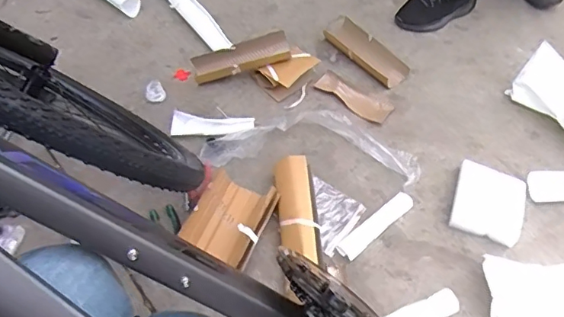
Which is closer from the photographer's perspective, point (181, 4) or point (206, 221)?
point (206, 221)

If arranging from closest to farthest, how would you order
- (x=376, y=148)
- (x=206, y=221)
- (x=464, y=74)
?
(x=206, y=221) < (x=376, y=148) < (x=464, y=74)

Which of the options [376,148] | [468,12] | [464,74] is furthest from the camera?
[468,12]

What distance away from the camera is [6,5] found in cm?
146.5

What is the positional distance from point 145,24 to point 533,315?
1.24 metres

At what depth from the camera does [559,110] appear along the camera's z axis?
126.6cm

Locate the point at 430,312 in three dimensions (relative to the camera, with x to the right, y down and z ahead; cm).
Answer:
(28.6, 29.6, 98.4)

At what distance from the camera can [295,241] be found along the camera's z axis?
105.2 cm

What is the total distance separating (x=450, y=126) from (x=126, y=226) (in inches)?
39.67

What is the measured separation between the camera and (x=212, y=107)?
1328 mm

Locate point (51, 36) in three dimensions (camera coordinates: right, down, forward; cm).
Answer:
(-62.7, -33.3, 138.9)

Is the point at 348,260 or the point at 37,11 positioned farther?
the point at 37,11

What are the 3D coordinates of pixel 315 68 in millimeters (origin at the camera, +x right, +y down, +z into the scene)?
(90, -242, 1380)

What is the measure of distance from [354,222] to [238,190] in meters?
0.27

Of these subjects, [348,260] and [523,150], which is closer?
[348,260]

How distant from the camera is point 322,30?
4.956 ft

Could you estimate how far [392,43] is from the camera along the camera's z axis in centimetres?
148.1

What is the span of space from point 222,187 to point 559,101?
858mm

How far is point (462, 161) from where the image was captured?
1.23 meters

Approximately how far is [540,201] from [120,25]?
4.009ft

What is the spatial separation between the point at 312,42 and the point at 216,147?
485 millimetres

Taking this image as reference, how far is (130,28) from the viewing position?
1498 millimetres

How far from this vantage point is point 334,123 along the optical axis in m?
1.23
